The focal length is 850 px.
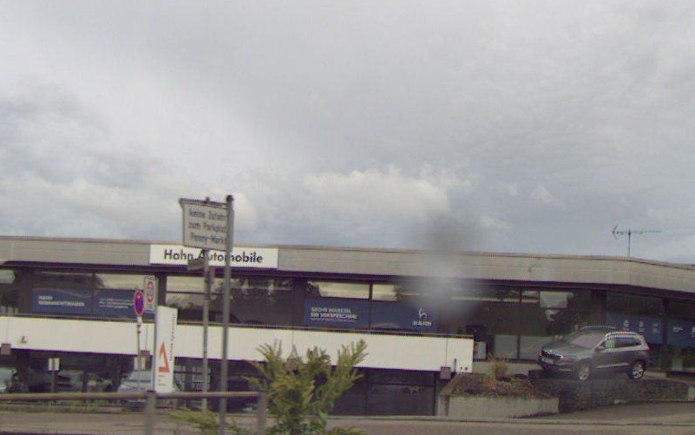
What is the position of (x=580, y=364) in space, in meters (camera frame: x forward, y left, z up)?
(30.29, -7.99, -4.94)

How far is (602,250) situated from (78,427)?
2423cm

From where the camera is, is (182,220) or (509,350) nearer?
(182,220)

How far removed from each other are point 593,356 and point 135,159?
2282 cm

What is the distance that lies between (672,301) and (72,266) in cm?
2977

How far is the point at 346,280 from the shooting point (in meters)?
40.5

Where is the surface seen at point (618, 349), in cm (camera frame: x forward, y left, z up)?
(3086, -943, -449)

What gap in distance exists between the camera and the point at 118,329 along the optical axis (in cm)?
3396

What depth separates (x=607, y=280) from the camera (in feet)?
115

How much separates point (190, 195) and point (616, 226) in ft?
123

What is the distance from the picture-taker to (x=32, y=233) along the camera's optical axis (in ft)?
114

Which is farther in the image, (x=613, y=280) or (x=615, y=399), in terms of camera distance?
(x=613, y=280)

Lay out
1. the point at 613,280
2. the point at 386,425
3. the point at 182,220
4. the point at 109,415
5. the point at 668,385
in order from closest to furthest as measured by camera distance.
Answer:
the point at 182,220, the point at 386,425, the point at 109,415, the point at 668,385, the point at 613,280

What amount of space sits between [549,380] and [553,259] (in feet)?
17.4

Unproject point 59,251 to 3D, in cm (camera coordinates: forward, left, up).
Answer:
(3455, 1198, -131)

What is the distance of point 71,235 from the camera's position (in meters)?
34.7

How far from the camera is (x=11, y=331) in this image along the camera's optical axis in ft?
112

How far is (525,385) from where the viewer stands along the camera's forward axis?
3039cm

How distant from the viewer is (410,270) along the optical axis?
3450 centimetres

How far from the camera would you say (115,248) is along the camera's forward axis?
34.6 m

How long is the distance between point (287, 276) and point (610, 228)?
17.0 meters

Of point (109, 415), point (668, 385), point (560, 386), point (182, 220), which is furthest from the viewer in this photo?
point (668, 385)

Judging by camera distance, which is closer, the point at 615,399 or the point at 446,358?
the point at 615,399
